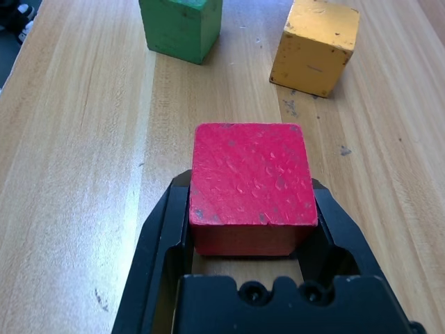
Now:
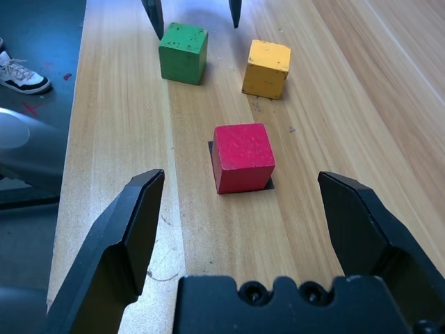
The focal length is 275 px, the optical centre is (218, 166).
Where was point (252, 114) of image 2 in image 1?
[282, 117]
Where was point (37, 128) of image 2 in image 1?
hidden
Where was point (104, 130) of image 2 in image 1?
[42, 124]
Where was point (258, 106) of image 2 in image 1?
[292, 106]
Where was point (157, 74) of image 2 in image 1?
[143, 43]
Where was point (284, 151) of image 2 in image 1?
[329, 188]
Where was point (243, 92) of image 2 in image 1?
[271, 81]
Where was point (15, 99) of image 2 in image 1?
hidden
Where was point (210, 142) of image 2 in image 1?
hidden
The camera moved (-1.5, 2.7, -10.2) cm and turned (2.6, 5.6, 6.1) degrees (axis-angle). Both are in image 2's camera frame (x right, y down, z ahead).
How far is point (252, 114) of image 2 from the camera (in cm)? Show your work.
In image 1: (282, 117)
Lens distortion: small
Without the rotation = (282, 117) rotated by (-2.6, -5.6, -6.1) degrees = (249, 126)
Parallax in y = 126 - 114 = 12 px
Pixels from centre = 126 - 166 = -40 px
Depth = (focal length · move down - pixels from centre · move ahead) / parallax = (275 · 2.7 - (-40) · (-10.2)) / 12 = (742.5 - 408) / 12 = 334.5 / 12 = 27.9 cm
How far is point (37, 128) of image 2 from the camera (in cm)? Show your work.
In image 1: hidden, so can't triangulate
Estimated depth ≈ 42.8 cm
